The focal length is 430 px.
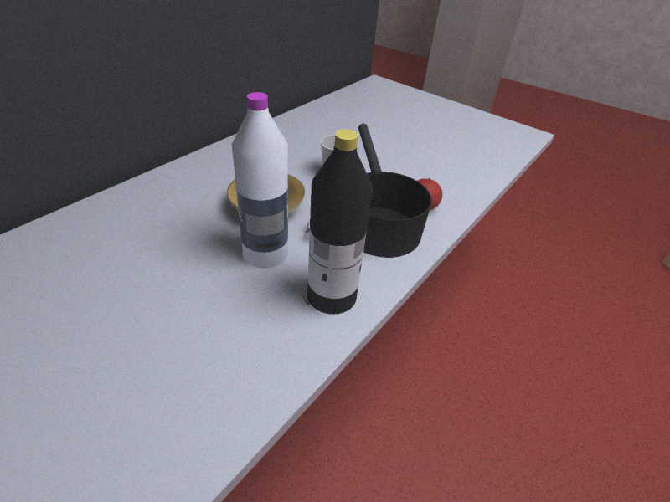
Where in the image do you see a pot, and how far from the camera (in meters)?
(393,204), 0.964 meters

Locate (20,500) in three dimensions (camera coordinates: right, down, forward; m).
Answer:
(-0.364, 0.289, 0.501)

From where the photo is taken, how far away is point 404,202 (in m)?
0.95

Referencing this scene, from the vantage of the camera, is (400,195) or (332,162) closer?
(332,162)

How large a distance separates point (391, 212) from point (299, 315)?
0.36 m

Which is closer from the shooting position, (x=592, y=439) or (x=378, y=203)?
(x=378, y=203)

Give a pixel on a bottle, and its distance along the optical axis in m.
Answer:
(337, 227), 0.614 m

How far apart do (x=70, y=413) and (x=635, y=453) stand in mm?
1477

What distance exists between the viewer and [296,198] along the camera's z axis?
95.7 centimetres

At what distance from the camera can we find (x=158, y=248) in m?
0.83

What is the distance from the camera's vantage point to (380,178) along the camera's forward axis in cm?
92.7

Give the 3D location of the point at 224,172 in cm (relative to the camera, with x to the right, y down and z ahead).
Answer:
(-26.9, -19.0, 104.9)

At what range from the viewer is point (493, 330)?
1596mm

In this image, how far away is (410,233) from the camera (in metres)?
0.83

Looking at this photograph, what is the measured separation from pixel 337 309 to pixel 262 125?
0.32 meters

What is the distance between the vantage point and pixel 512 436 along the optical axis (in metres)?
1.29

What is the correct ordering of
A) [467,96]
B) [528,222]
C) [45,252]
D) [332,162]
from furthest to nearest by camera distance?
[467,96] → [528,222] → [45,252] → [332,162]

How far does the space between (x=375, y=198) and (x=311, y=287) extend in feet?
1.05

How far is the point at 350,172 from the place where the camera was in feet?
1.90
